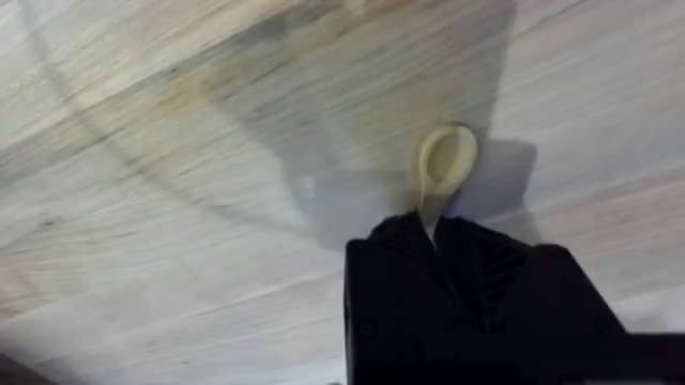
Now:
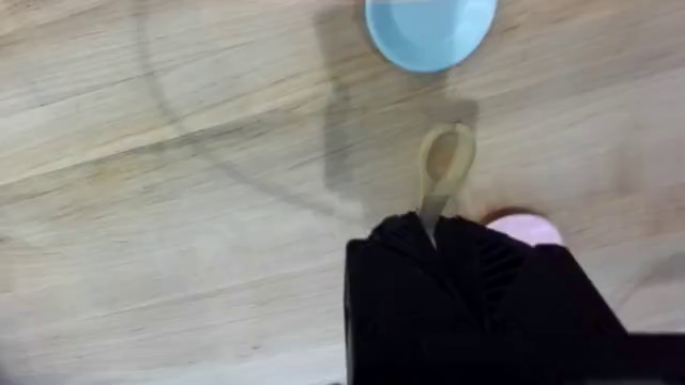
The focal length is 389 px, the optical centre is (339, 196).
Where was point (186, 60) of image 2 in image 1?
out of view
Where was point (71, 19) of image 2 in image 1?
out of view
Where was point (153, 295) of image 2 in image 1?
[278, 278]
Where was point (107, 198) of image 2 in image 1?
[196, 137]
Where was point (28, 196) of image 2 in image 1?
[73, 150]
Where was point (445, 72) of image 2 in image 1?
out of view
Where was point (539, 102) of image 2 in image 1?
out of view
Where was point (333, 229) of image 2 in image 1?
[578, 143]
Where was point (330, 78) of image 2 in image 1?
out of view
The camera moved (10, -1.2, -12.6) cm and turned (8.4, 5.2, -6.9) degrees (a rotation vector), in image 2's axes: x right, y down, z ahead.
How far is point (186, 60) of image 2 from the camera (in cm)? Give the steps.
In image 1: out of view, so can't triangulate
Depth by eye ≈ 26.1 cm
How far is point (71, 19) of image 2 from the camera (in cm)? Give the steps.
In image 1: out of view, so can't triangulate
Depth by eye ≈ 25.0 cm
